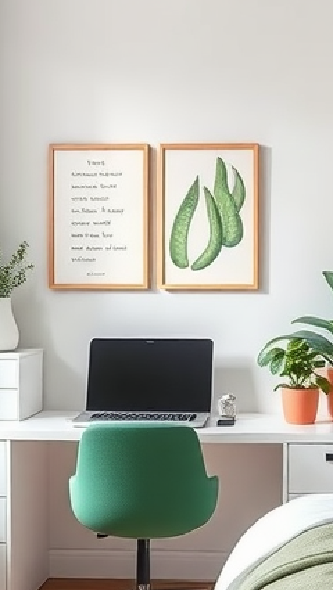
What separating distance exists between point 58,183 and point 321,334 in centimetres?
119

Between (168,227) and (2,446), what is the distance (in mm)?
1156

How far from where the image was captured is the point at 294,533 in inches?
110

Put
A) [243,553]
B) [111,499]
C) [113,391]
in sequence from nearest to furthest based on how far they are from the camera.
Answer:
[243,553]
[111,499]
[113,391]

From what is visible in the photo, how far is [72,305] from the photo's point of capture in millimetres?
4976

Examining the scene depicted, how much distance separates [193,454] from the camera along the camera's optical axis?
383 centimetres

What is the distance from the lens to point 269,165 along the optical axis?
4.88m

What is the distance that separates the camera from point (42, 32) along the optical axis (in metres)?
4.96

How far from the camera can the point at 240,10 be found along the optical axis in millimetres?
4880

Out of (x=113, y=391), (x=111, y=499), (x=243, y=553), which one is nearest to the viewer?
(x=243, y=553)

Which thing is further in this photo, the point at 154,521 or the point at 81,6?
the point at 81,6

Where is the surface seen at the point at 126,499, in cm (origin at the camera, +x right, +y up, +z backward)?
(-12, -62, -381)

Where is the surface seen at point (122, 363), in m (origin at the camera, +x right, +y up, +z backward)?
(-0.17, -0.26, -4.74)

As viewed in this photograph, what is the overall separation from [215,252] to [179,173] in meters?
0.34

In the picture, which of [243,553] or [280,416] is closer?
[243,553]

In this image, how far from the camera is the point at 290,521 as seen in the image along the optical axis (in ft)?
9.70

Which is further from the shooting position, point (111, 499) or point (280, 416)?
point (280, 416)

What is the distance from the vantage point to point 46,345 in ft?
16.4

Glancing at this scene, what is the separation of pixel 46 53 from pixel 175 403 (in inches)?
58.5

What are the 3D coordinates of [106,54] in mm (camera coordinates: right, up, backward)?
(-238, 949, -4932)

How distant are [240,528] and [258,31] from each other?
1.95 metres

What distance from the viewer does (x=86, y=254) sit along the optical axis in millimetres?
4939

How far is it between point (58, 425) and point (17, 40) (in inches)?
62.5
